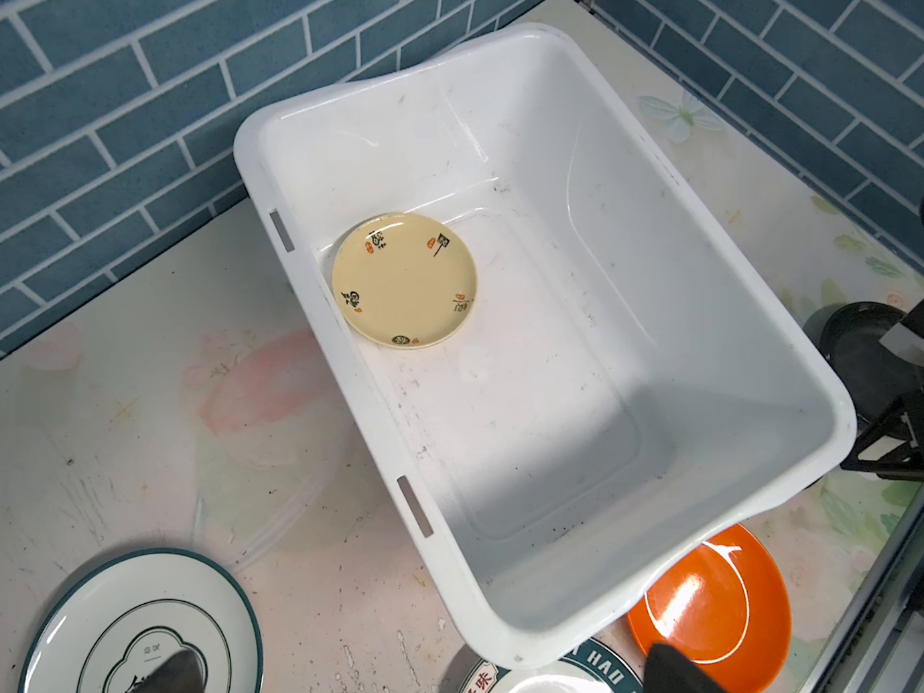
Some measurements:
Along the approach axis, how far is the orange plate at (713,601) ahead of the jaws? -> Around 22.8 centimetres to go.
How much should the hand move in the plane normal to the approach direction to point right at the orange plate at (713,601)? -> Shift 27.2 centimetres right and 24.3 centimetres down.
